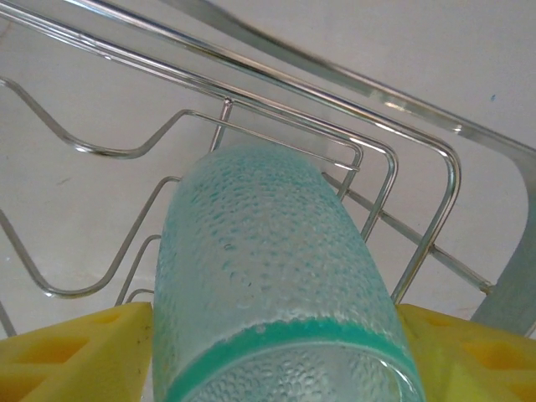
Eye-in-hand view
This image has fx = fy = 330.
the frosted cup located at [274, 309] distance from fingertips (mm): 34
